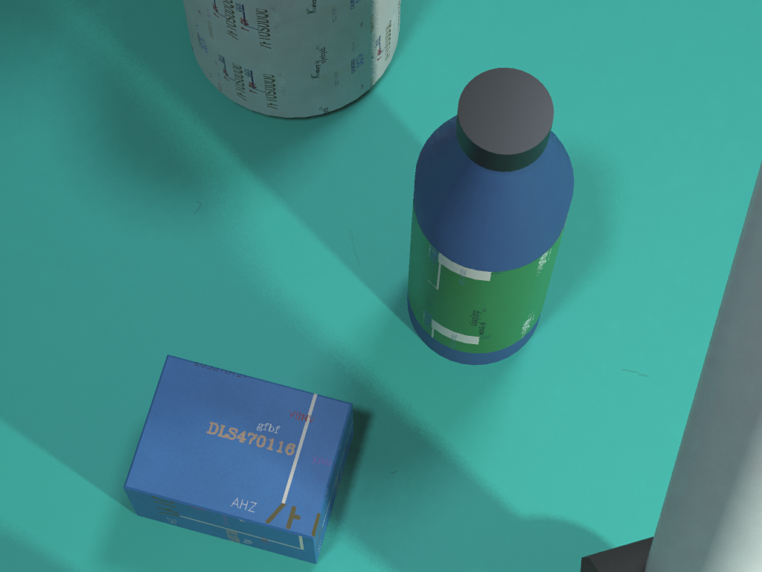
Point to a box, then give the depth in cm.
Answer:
[240,459], 65.6 cm

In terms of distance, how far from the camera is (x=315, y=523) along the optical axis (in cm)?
64.8

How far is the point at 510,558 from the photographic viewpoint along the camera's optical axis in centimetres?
68.9

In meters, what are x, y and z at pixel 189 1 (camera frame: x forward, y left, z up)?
(0.700, 0.074, 0.110)

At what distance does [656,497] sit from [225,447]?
6.67 inches

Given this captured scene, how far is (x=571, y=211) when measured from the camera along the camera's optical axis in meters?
0.739

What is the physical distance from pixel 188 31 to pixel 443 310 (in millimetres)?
185

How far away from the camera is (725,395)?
370 millimetres

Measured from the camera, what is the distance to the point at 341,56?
27.86 inches

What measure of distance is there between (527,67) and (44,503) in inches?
10.56

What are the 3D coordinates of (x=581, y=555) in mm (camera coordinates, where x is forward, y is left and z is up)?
(690, -76, -103)

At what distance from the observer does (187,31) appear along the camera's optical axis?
0.767m

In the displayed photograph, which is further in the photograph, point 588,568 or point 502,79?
point 502,79

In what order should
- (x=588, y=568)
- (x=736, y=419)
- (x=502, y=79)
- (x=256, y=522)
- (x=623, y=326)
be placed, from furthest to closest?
(x=623, y=326)
(x=256, y=522)
(x=502, y=79)
(x=588, y=568)
(x=736, y=419)

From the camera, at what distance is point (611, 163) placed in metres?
0.747

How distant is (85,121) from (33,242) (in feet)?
0.187

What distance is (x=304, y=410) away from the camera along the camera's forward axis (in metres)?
0.663

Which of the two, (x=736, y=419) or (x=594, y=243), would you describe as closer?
(x=736, y=419)
